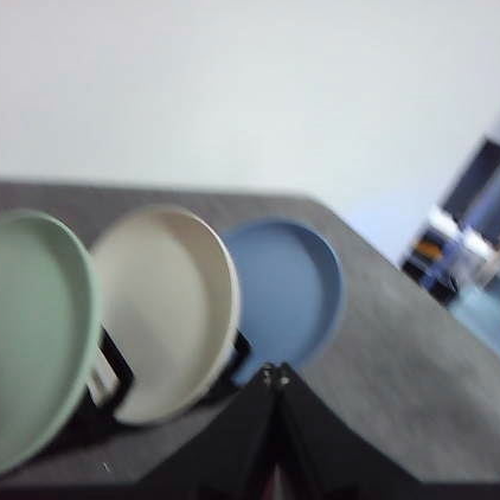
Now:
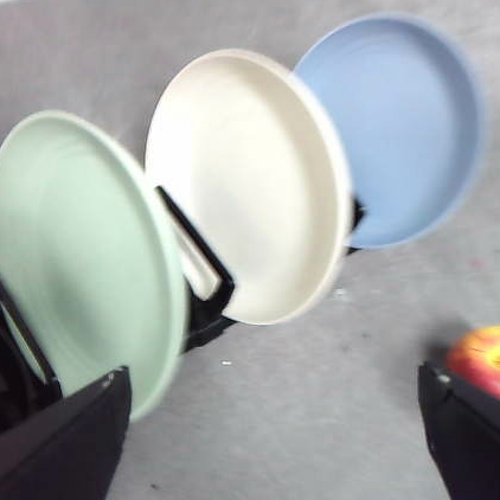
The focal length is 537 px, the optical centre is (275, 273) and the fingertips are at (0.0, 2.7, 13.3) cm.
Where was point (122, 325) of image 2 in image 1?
[20, 400]
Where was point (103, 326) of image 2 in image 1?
[2, 401]
